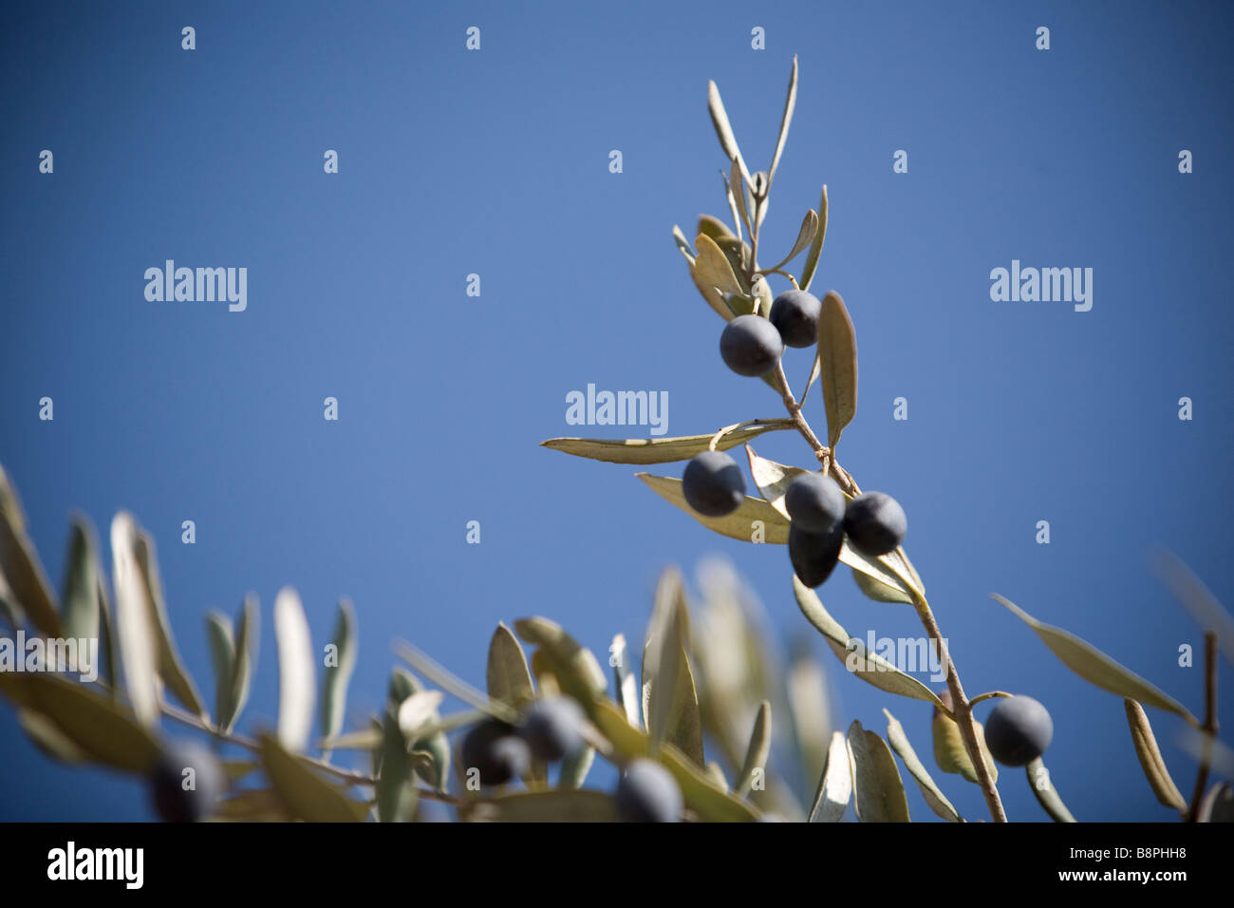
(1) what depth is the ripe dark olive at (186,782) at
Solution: around 0.230 m
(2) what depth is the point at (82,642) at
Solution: around 0.264 m
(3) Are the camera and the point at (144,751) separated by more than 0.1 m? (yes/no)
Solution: yes
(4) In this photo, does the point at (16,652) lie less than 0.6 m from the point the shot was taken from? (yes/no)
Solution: yes
